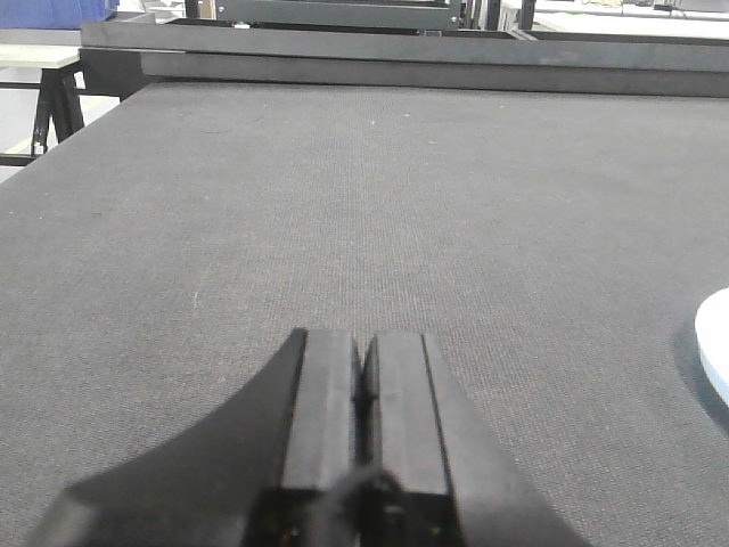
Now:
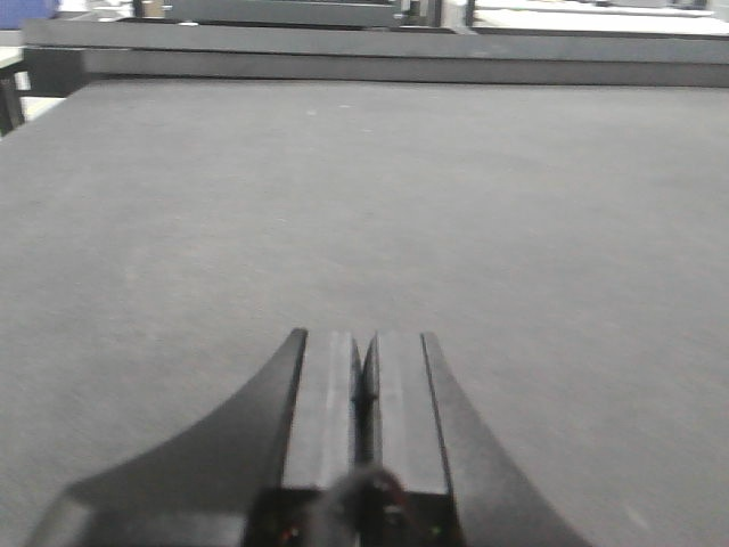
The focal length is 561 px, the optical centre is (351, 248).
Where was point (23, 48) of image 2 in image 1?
[79, 48]
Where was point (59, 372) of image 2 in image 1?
[124, 418]
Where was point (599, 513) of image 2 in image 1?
out of view
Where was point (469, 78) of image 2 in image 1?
[537, 86]
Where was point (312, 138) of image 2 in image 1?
[376, 149]
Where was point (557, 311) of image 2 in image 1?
[680, 366]
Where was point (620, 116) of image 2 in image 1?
[707, 132]
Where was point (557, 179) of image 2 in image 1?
[651, 202]
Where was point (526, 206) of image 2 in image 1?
[622, 234]
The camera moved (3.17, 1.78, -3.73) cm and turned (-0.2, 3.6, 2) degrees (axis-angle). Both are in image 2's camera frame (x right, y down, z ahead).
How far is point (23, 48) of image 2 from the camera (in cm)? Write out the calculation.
Same point in image 1: (79, 48)
Lens distortion: small
Without the rotation = (79, 48) rotated by (0.2, -3.6, -2) degrees = (26, 50)
Parallax in x = 26 - 23 = 3 px, too small to triangulate
Depth by eye ≈ 92.6 cm
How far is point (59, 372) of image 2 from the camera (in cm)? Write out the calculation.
Same point in image 1: (124, 418)
Lens distortion: small
Without the rotation = (124, 418) rotated by (0.2, -3.6, -2) degrees = (88, 429)
Parallax in y = 429 - 372 = 57 px
Pixels from centre = 429 - 248 = 181 px
Depth = (focal length × move down - pixels from centre × move ahead) / parallax = (561 × 1.78 - 181 × (-3.73)) / 57 = (998.58 - (-675.13)) / 57 = 1673.71 / 57 = 29.4 cm
